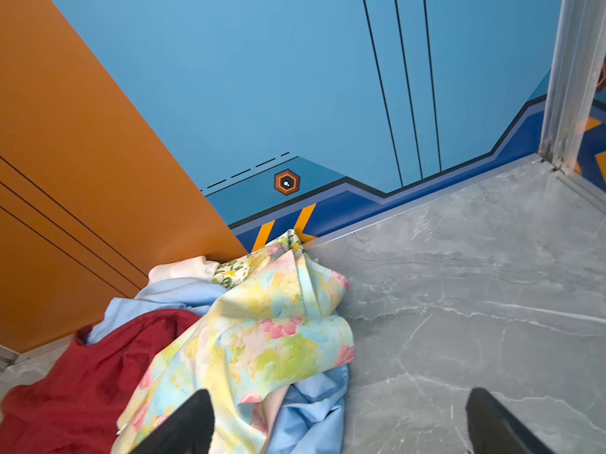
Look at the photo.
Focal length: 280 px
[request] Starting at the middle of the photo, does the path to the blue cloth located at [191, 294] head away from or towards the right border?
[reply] away from
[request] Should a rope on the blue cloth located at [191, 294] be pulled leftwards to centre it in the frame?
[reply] no
